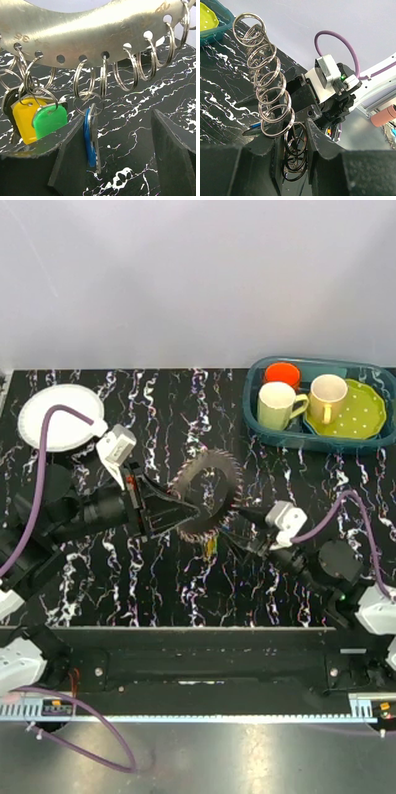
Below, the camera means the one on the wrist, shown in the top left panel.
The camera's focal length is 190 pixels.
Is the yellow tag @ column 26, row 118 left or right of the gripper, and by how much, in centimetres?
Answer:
Left 6.1 cm
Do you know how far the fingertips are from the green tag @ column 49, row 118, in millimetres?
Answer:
53 mm
